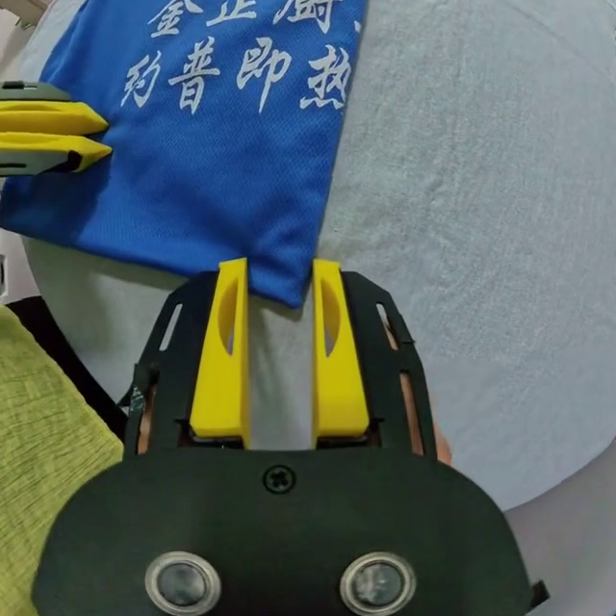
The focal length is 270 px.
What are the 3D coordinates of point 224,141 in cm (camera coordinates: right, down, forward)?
(-6.8, -13.7, 18.9)

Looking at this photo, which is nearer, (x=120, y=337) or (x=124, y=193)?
(x=124, y=193)

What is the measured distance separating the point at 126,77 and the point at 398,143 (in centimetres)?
28.0

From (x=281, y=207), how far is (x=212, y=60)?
6.27 inches

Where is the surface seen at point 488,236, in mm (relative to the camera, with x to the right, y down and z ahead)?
(170, -61, 214)

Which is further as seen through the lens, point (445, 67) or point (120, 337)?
point (120, 337)

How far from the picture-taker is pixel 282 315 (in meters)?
0.235

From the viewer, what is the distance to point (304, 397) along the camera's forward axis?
0.254m

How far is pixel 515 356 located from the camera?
0.242 m

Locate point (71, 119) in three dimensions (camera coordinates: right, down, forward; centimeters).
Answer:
(-21.8, -16.7, 14.6)

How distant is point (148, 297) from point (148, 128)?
6.44 inches

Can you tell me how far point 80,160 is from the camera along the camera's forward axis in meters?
0.162

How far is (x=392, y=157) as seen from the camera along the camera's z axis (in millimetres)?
202

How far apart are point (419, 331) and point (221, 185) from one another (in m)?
0.216

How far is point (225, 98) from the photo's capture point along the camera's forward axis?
17.8cm

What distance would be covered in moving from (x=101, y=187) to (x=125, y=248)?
71 mm

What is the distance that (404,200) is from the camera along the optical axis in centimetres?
21.0

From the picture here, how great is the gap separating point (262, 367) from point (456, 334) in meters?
0.187

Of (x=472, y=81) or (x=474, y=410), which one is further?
(x=474, y=410)

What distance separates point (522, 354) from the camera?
9.52 inches

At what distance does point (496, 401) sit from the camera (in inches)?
10.04
